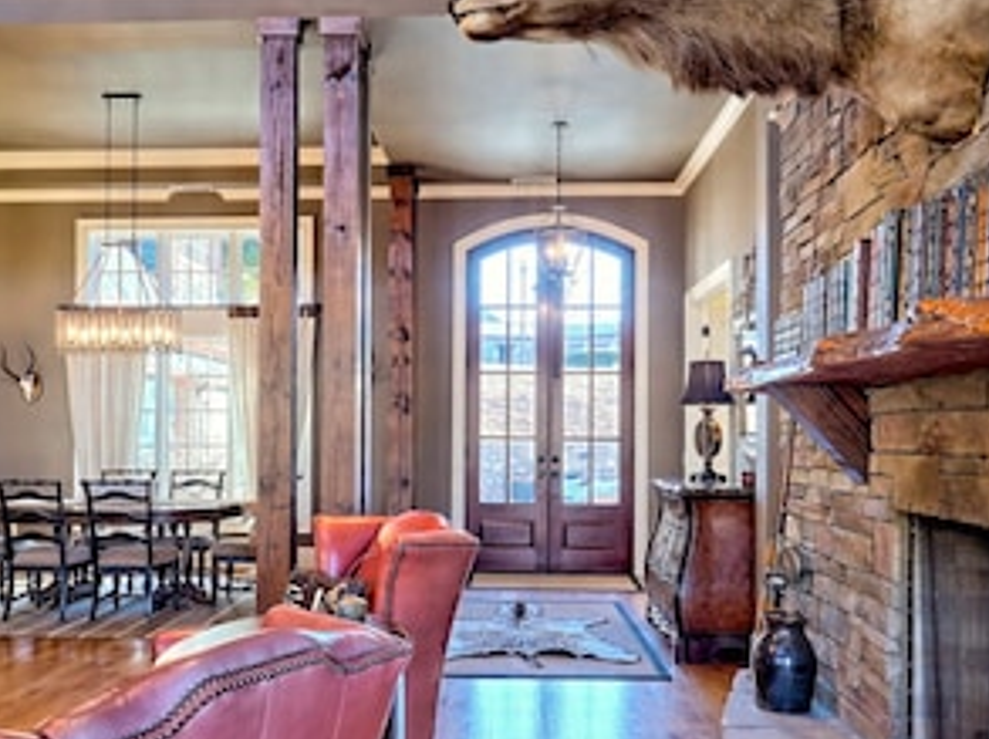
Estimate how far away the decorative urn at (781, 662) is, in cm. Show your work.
Endpoints: (790, 611), (779, 713)
Real size ~ 30.2 cm
Size in pixels = sqrt((790 - 779)**2 + (713 - 611)**2) = 103 px
Focal length ~ 1120 px
Depth = focal length * real size / size in pixels = 1120 * 30.2 / 103 = 328.4 cm
